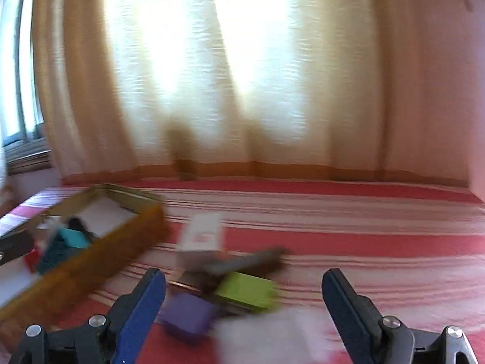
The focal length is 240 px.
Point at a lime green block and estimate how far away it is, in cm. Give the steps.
Position in the image: (250, 291)
Edges: (220, 285), (275, 298)
Apparent size = sqrt((275 - 220)**2 + (298 - 285)**2) = 57 px
Real size ~ 4.7 cm
Depth = focal length * real size / apparent size = 240 * 4.7 / 57 = 19.8 cm
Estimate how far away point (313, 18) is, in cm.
32.6
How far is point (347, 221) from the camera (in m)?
0.327
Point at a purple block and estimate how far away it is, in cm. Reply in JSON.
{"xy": [185, 318], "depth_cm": 18.0}
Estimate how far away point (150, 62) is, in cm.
41.1
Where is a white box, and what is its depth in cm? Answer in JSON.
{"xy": [199, 246], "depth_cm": 22.8}
